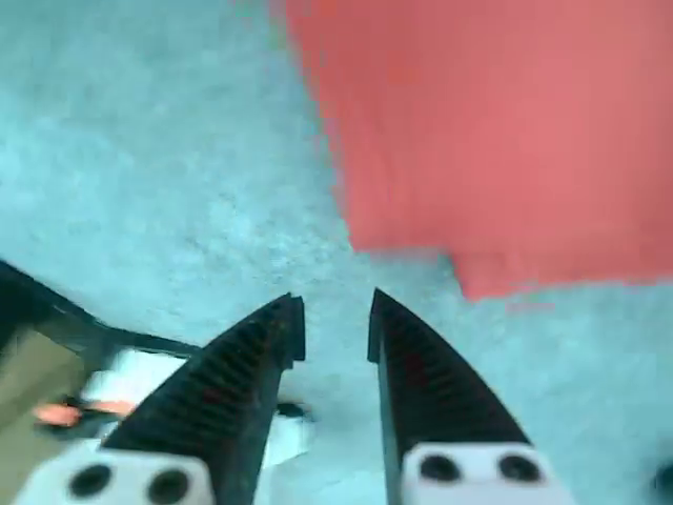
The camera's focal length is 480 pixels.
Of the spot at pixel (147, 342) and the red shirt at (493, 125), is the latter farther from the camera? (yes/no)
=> no
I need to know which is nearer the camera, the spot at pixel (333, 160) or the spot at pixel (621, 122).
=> the spot at pixel (621, 122)
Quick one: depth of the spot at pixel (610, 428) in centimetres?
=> 19.5 centimetres
